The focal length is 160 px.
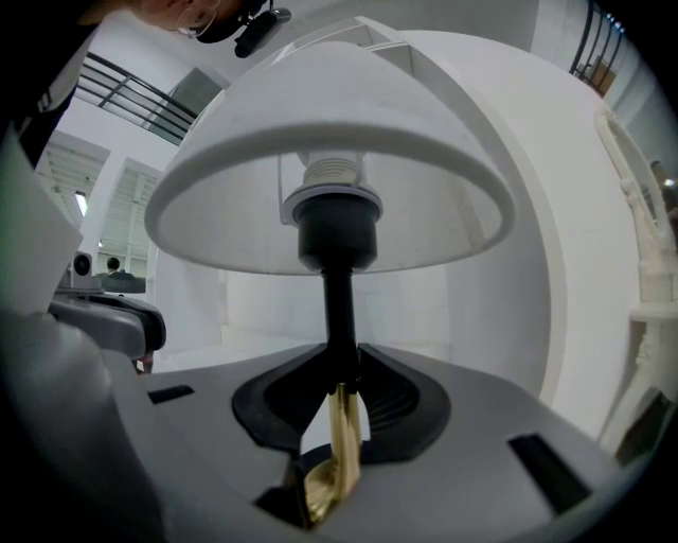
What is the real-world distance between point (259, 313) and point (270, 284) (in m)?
0.097

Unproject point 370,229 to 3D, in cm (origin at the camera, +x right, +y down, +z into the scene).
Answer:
(1.7, -2.4, 9.8)

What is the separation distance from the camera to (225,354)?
0.462 m

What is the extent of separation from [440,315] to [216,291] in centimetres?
65.4

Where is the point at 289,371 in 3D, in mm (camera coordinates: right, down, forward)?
(-25, 48, 65)

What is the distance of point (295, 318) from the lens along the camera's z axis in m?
0.378

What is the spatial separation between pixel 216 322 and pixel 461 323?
0.689 metres

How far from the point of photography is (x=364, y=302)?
0.322 m

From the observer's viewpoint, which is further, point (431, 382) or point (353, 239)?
point (353, 239)

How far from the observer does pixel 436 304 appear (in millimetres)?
268

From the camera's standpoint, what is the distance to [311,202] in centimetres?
9.6

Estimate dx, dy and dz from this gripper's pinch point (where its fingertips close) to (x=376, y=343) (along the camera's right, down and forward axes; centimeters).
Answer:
(7.6, 10.0, 19.7)

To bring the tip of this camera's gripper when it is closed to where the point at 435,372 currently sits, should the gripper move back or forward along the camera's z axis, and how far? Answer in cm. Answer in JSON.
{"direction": "back", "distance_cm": 4.7}

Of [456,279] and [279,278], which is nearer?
[456,279]

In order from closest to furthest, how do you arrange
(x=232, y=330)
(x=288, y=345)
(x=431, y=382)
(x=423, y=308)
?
(x=431, y=382)
(x=423, y=308)
(x=288, y=345)
(x=232, y=330)

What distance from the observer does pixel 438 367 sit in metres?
0.065

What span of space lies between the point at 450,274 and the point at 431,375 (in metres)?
0.245

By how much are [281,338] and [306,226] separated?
15.25 inches

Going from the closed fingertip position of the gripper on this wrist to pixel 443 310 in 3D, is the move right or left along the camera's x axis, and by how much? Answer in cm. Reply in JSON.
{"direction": "right", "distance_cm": 19.3}

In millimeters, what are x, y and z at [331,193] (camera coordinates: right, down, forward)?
(-7, -46, 93)

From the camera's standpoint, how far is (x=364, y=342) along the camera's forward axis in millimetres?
312

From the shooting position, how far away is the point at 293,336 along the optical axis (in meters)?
0.374

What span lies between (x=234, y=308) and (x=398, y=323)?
50.4 centimetres

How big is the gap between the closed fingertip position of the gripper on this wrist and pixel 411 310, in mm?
229

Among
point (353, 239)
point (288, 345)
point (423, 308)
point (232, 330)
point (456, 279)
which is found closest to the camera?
point (353, 239)

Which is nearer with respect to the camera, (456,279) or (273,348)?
(456,279)

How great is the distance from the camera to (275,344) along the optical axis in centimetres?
39.1
